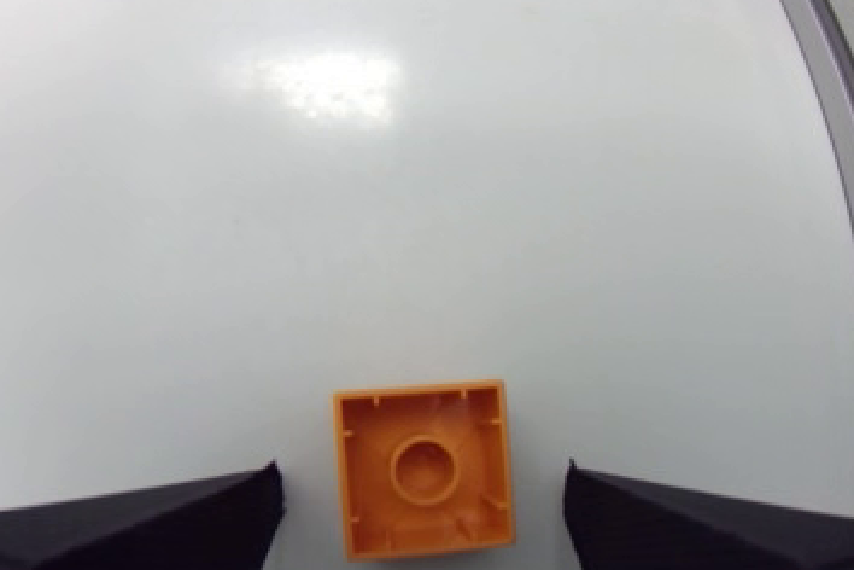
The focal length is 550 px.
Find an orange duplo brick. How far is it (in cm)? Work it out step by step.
Location: (425, 484)
Endpoints: (417, 386), (430, 555)
Size in pixels = √((430 - 417)² + (555 - 386)²) = 169 px
True size ≈ 3.2 cm
Distance from the camera = focal length · true size / size in pixels = 550 · 3.2 / 169 = 10.4 cm
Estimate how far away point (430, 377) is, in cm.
12.3
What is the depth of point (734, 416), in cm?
12.7
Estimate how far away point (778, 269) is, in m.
0.134
